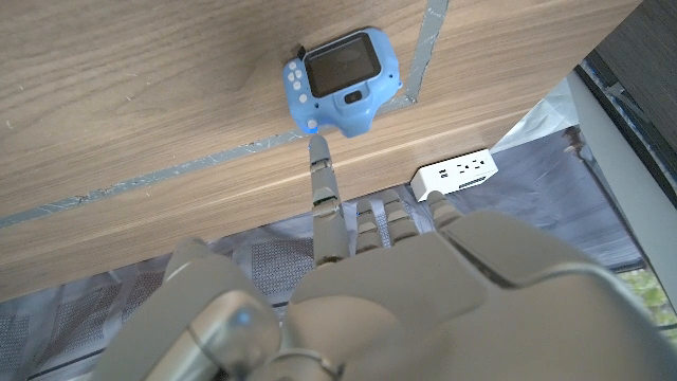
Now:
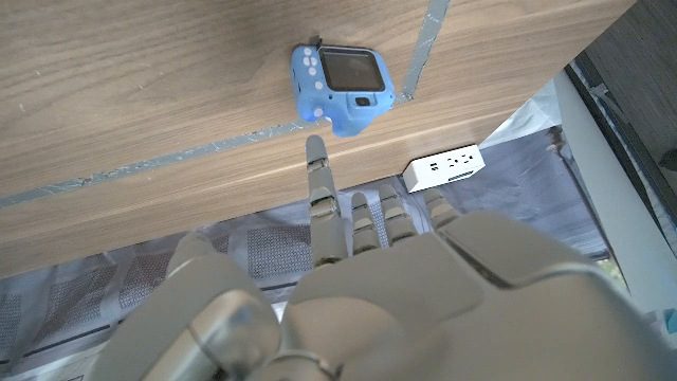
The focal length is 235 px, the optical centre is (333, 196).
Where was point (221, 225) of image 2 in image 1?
[225, 241]
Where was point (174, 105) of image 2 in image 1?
[165, 117]
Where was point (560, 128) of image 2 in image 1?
[577, 128]
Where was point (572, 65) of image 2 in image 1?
[583, 64]
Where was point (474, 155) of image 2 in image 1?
[485, 160]
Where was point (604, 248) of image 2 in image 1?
[638, 256]
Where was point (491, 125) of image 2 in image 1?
[502, 127]
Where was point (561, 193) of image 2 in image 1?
[583, 197]
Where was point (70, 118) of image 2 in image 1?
[59, 133]
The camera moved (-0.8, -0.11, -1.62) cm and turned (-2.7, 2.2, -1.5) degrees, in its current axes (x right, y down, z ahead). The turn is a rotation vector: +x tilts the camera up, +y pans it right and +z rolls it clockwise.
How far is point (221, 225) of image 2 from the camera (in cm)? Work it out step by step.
In image 1: (225, 241)
Lens distortion: small
Without the rotation = (225, 241) rotated by (2.7, -2.2, 1.5) degrees = (214, 227)
Parallax in x = 214 - 221 = -7 px, too small to triangulate
Estimated depth ≈ 52.4 cm
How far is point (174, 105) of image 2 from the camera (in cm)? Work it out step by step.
In image 1: (165, 117)
Lens distortion: small, but non-square pixels can throw off triangulation
Estimated depth ≈ 20.5 cm
